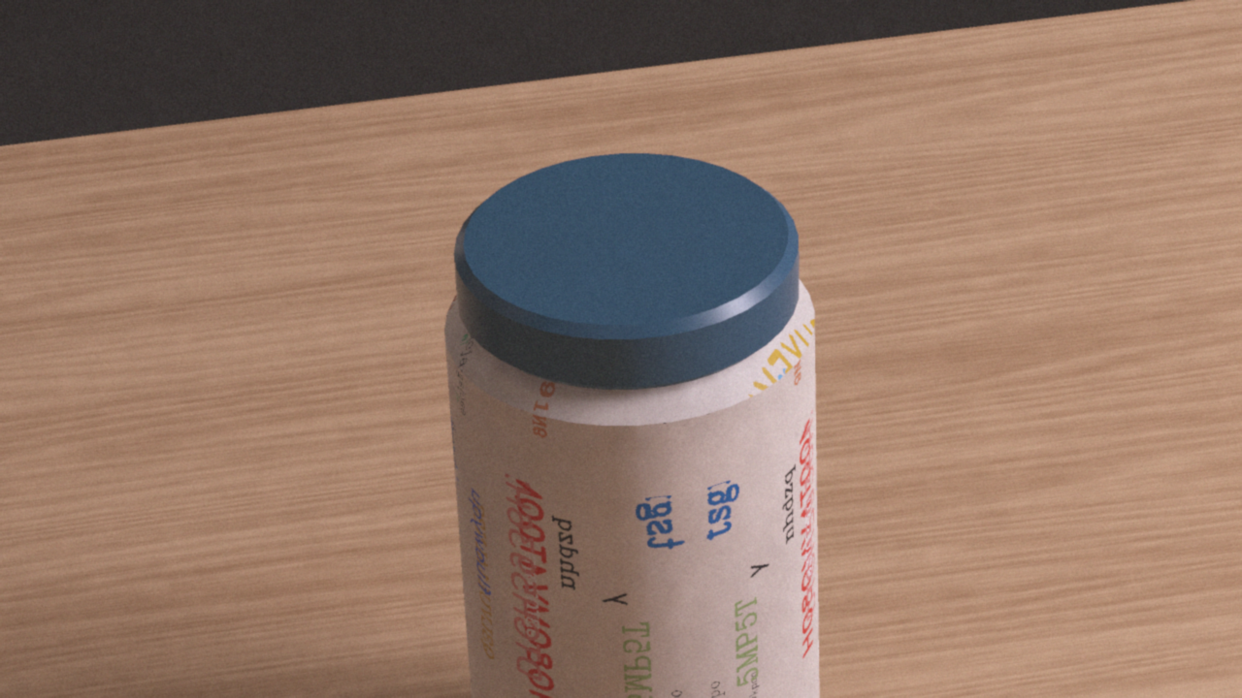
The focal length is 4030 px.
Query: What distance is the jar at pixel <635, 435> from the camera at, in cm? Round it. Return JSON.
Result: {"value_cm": 78}
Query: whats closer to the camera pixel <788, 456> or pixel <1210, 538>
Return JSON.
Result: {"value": "pixel <788, 456>"}
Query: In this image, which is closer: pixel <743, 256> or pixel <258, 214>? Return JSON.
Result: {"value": "pixel <743, 256>"}
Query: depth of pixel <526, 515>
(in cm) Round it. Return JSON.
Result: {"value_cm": 80}
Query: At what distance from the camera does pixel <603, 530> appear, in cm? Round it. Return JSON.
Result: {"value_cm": 79}
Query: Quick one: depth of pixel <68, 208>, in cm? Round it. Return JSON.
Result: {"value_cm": 109}
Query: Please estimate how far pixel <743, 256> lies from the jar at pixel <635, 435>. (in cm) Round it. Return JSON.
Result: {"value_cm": 4}
